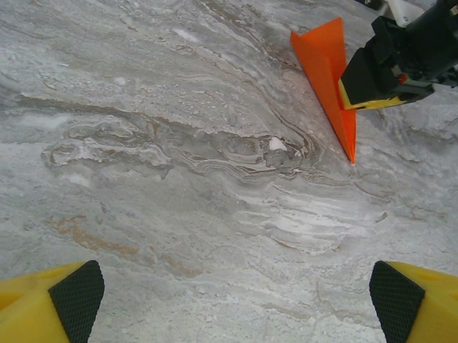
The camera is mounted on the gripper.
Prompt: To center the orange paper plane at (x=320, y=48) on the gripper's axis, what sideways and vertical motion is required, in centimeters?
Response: Move the gripper 11.2 centimeters to the right and 6.0 centimeters up.

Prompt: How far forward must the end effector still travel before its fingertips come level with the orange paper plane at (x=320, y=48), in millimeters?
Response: About 342 millimeters along the axis.

